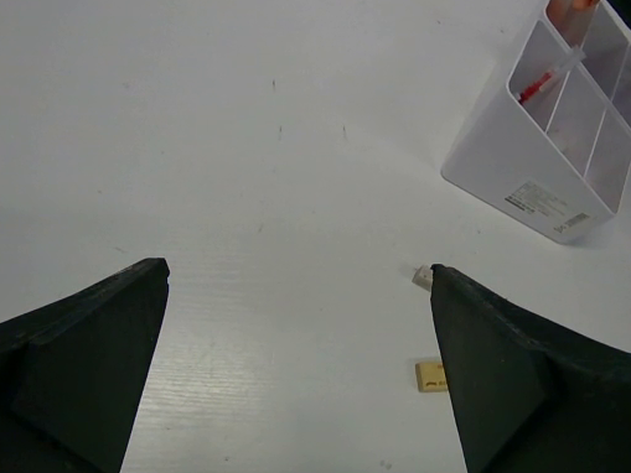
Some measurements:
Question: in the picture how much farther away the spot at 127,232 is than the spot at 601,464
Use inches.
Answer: 13.4 inches.

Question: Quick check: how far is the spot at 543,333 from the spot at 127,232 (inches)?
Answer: 14.6 inches.

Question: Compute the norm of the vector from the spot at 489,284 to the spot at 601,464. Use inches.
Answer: 15.7 inches.

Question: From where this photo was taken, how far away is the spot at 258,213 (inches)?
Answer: 16.9 inches.

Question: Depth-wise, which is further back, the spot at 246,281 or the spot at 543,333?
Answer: The spot at 246,281.

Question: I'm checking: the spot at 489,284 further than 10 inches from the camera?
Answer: Yes.

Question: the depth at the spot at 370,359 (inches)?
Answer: 15.6 inches.

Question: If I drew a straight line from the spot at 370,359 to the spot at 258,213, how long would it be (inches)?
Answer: 6.1 inches.

